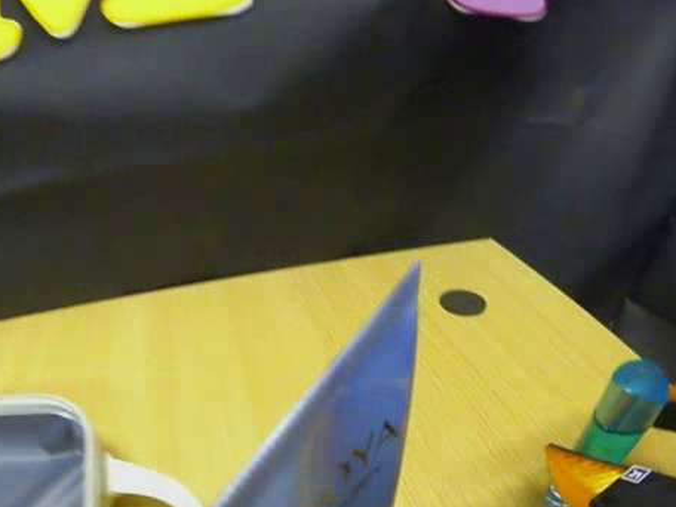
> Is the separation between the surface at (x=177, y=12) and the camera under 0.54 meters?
Yes.
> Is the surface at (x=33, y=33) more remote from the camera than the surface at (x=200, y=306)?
No.
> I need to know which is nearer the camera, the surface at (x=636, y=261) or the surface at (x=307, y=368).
The surface at (x=307, y=368).
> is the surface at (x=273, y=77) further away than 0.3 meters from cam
Yes.
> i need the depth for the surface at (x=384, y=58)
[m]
0.452 meters.
